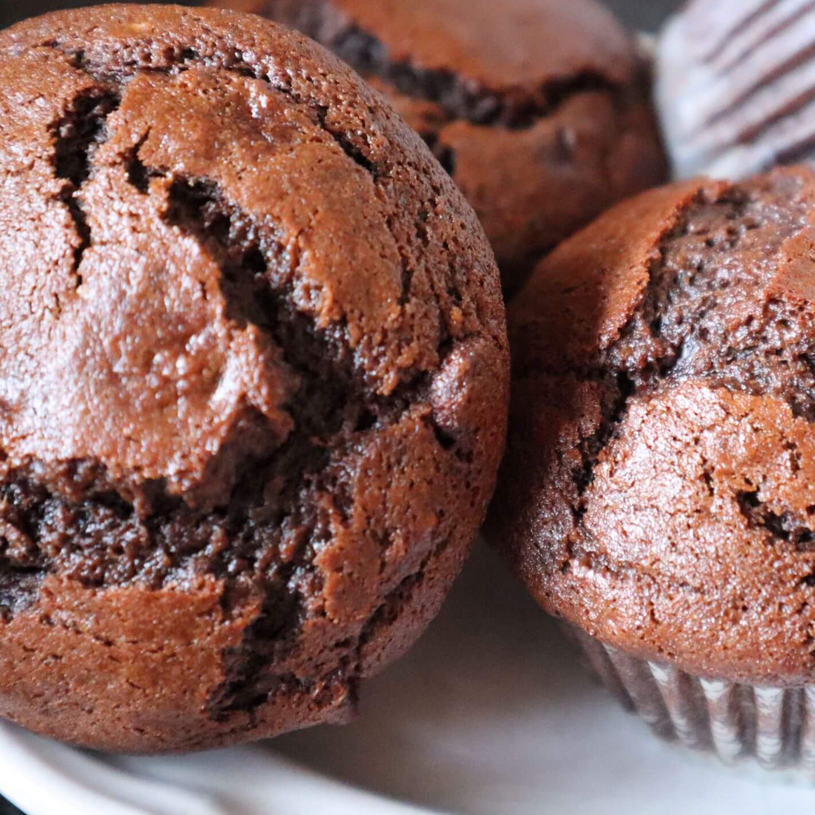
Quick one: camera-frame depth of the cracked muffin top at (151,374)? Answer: Depth: 183 millimeters.
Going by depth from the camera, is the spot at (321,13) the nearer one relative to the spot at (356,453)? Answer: no
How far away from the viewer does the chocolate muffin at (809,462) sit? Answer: It's 196 millimeters away.
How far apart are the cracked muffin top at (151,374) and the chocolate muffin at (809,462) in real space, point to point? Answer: Straight line: 71 millimeters.
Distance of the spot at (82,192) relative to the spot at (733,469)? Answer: Somewhere around 76 millimeters.
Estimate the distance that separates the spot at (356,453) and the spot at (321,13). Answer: 90 millimeters
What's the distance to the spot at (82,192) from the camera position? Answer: About 190 millimeters.
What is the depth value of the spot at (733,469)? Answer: It's 197 millimeters away.
